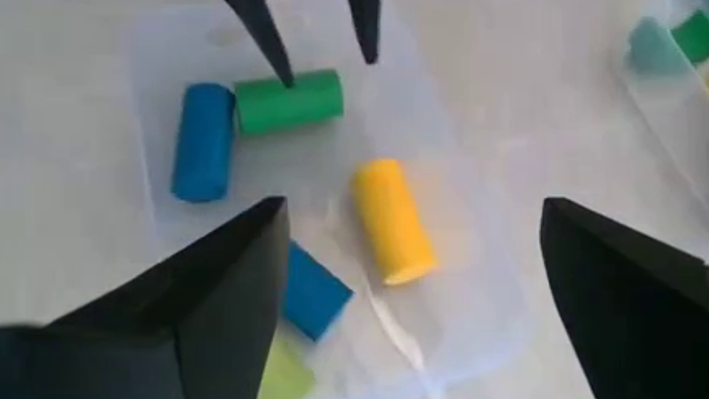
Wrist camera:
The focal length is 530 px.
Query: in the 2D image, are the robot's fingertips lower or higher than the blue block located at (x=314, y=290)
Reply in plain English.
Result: In the 2D image, the robot's fingertips appear higher than the blue block located at (x=314, y=290).
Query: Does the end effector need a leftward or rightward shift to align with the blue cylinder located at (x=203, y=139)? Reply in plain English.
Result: The lateral correction needed for the blue cylinder located at (x=203, y=139) is to the left.
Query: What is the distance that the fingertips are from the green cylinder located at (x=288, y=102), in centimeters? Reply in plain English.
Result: From the end effector fingertips to the green cylinder located at (x=288, y=102) it is 20.2 cm.
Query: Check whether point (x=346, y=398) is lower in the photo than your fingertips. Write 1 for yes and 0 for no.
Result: 1.
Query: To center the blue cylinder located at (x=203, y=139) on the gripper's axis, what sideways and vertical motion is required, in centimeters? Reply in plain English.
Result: To center the blue cylinder located at (x=203, y=139) on the tool axis, the gripper moves 9.7 cm left and 4.3 cm down.
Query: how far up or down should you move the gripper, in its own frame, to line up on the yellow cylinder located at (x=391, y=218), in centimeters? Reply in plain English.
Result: For the arm to point straight at the yellow cylinder located at (x=391, y=218), its up/down shift in the tool frame is 7.9 cm down.
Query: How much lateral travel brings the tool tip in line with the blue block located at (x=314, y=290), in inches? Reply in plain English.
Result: Centering the tool tip on the blue block located at (x=314, y=290) calls for a sideways translation of 1.4 in left.
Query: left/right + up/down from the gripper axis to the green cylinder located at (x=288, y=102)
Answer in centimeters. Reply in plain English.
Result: The sideways and vertical offset from the gripper's axis to the green cylinder located at (x=288, y=102) is 5.5 cm left and 3.1 cm down.
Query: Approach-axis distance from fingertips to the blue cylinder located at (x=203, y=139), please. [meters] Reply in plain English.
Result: Only counting the approach direction, the blue cylinder located at (x=203, y=139) is forward of the fingertip plane by 0.165 m.
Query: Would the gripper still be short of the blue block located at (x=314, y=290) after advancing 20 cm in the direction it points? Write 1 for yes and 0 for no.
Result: 0
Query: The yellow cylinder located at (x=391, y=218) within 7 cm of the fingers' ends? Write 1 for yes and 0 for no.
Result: 0
